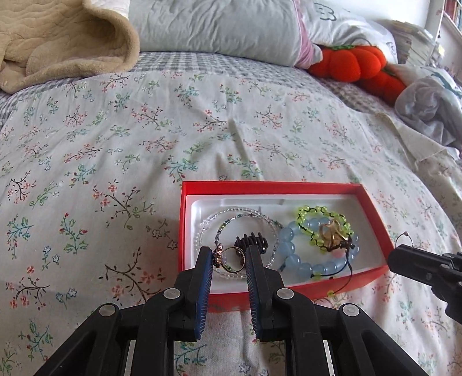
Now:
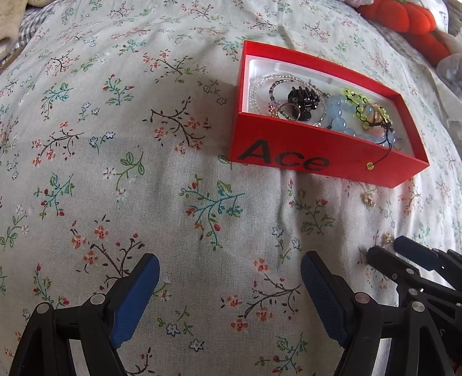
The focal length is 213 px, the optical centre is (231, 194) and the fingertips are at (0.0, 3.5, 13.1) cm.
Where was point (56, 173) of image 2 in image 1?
[33, 321]
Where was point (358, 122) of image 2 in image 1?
[315, 248]
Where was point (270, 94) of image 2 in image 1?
[215, 245]
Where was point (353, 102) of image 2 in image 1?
[306, 231]
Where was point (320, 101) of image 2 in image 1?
[270, 238]
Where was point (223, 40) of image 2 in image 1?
[170, 161]
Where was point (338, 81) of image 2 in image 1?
[290, 199]
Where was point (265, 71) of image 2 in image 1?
[210, 209]
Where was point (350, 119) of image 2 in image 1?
[305, 248]
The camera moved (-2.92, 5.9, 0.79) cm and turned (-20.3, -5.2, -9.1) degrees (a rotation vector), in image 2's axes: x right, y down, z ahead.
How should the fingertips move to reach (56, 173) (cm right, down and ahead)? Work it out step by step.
In image 1: (33, 321)
Lens distortion: too large to triangulate
Depth by eye ≈ 13.4 cm
Right of the camera ≈ -15.0 cm
Down from the camera ≈ -1.8 cm
Offset = (right, down, depth) − fingertips = (-15.0, -1.8, 13.4) − (0.0, 3.5, 13.1) = (-15.0, -5.3, 0.3) cm
If I closed now, would that point be between the fingertips? no
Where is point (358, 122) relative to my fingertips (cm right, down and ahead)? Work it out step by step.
In image 1: (315, 248)
Lens distortion: too large to triangulate
Depth by eye ≈ 14.6 cm
Right of the camera ≈ 10.5 cm
Down from the camera ≈ -6.0 cm
Offset = (right, down, depth) − fingertips = (10.5, -6.0, 14.6) − (0.0, 3.5, 13.1) = (10.5, -9.5, 1.5) cm
If I closed now, would that point be between the fingertips? no
